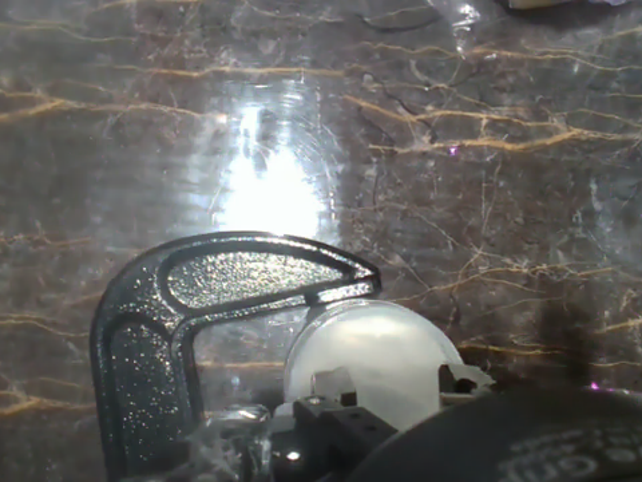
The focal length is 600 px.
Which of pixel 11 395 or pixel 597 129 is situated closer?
pixel 11 395

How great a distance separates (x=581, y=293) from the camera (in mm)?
307

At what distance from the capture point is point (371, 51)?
1.009 ft

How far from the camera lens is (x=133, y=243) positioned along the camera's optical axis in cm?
29.6

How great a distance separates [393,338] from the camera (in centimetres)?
21.6

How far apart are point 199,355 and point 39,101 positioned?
0.15 m

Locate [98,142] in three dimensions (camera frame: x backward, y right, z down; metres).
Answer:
(-0.298, -0.111, -0.049)

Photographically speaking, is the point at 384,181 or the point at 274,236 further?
the point at 384,181

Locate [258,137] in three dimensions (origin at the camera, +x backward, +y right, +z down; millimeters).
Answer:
(-302, -31, -52)

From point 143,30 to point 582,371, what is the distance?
27.6cm

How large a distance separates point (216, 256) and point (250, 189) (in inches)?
1.61

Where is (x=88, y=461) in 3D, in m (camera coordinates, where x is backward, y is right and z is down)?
(-0.288, -0.112, 0.106)

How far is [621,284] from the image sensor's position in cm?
30.8

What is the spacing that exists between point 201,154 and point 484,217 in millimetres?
145

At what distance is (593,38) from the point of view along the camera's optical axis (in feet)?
1.03

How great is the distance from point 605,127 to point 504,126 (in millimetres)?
50

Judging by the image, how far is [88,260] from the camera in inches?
11.59

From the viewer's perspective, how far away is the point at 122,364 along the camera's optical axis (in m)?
0.28

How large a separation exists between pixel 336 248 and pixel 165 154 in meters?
0.10

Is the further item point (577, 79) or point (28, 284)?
point (577, 79)

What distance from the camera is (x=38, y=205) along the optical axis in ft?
0.97
